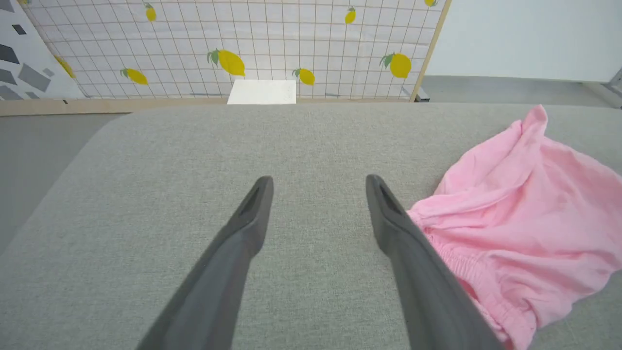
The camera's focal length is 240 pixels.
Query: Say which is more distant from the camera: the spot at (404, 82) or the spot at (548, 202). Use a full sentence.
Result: Seen from the camera, of the spot at (404, 82) and the spot at (548, 202) the further one is the spot at (404, 82).
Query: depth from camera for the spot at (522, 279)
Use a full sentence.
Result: From where the picture was taken, the spot at (522, 279) is about 17 cm away.
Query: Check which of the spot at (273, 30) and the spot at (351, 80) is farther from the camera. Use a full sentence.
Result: Ranking the spot at (273, 30) and the spot at (351, 80) by depth, the farther comes out as the spot at (351, 80).
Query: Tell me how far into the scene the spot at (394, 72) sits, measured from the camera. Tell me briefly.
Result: The depth at the spot at (394, 72) is 86 cm.
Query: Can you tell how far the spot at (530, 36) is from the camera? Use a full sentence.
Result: From the viewpoint of this photo, the spot at (530, 36) is 97 cm away.
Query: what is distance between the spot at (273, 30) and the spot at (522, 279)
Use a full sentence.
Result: A straight line from the spot at (273, 30) to the spot at (522, 279) would be 81 cm long.
